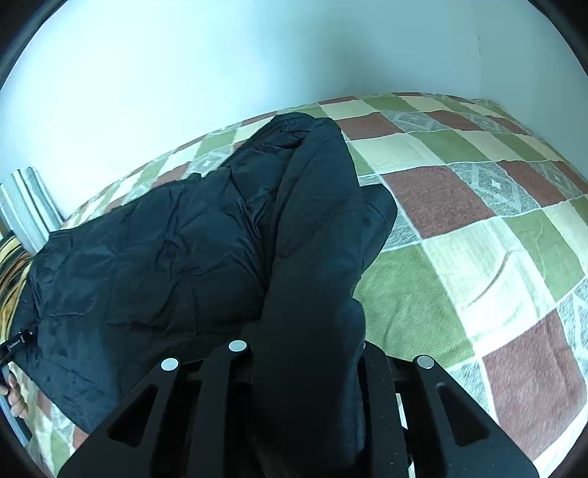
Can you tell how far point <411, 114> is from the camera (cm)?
Around 34.7 centimeters.
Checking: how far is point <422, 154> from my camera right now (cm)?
Around 25.1 centimeters.
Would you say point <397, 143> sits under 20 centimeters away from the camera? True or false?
False.
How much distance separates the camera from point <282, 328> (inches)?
Around 3.1 inches.
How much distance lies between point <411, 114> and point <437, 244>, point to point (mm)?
Around 334 millimeters.
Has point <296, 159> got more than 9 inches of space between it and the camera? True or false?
False.
